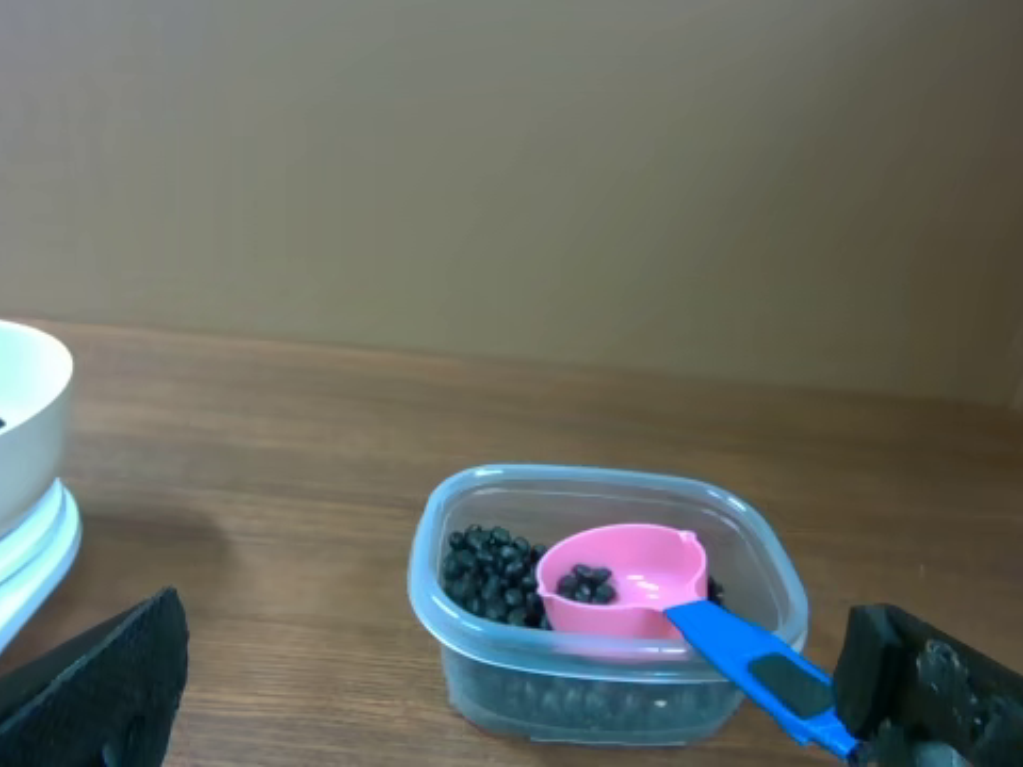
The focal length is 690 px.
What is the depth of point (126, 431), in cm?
46.3
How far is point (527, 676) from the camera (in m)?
0.256
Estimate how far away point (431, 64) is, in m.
0.532
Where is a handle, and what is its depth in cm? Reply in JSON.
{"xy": [751, 657], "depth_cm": 22.7}
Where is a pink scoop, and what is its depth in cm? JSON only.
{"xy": [651, 555], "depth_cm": 32.9}
